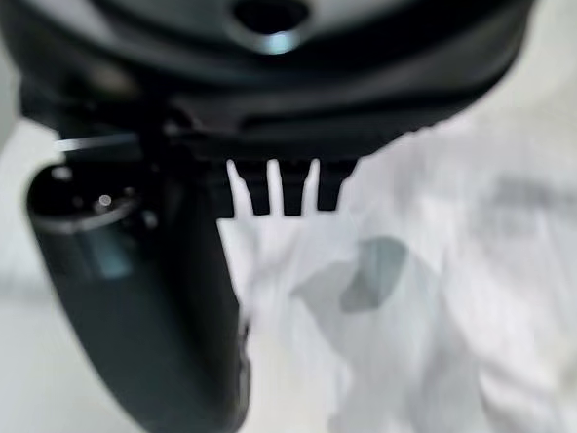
(1) Which is the more distant of the point at (560, 394) and the point at (393, 0)?
Solution: point at (560, 394)
(2) Are the camera and the point at (150, 264) separated by more than 1.5 in? (yes/no)
Solution: Yes.
(3) Give the depth of the point at (80, 154) relative to the camera. Give it in inches. Number only.
Solution: 2.6
(4) Please tell me the depth of the point at (516, 388) as seen from the camera. Give it in inches. Number only.
Solution: 6.2
(5) quick q: the point at (229, 383) under 7 in from the cam? (yes/no)
Solution: Yes.
